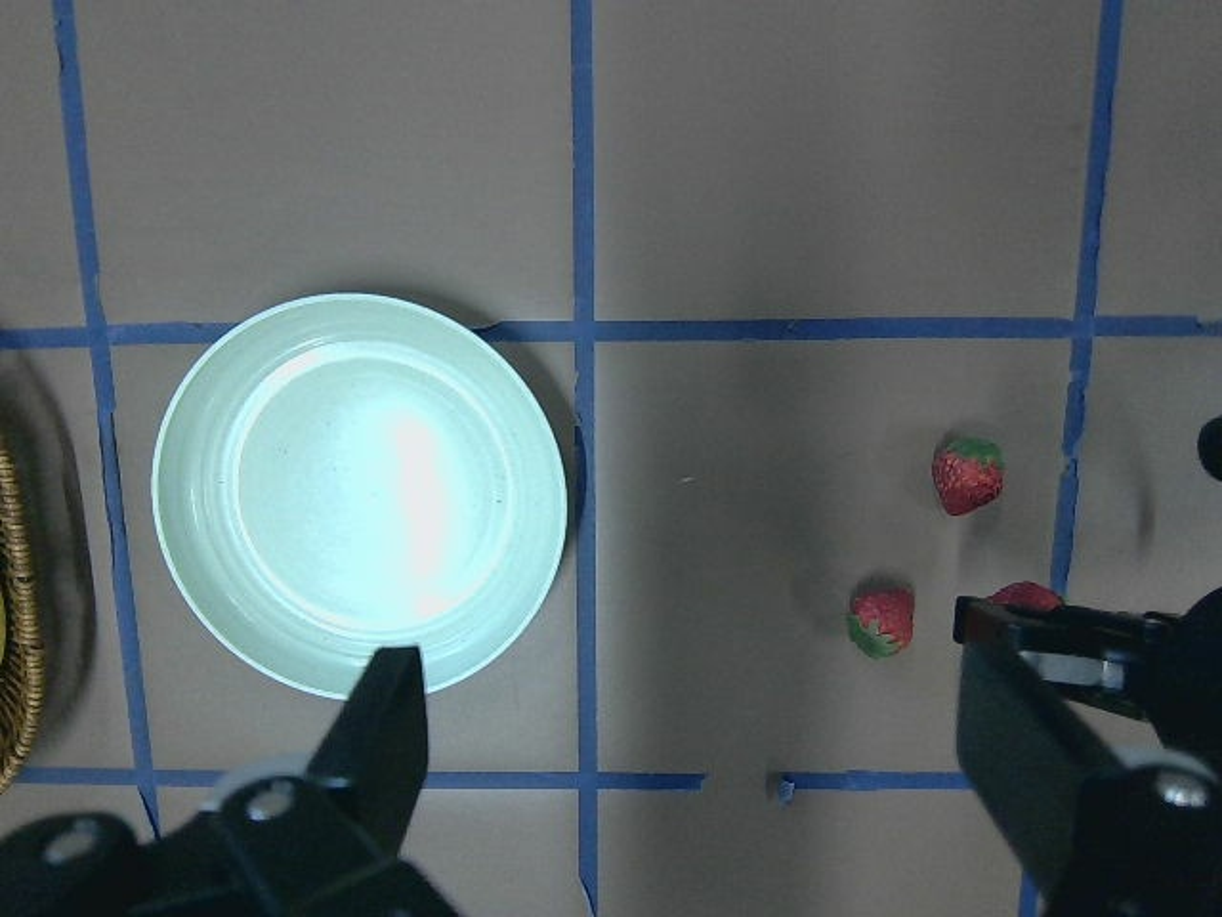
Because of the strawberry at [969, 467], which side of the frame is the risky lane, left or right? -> right
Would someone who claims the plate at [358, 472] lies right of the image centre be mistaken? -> yes
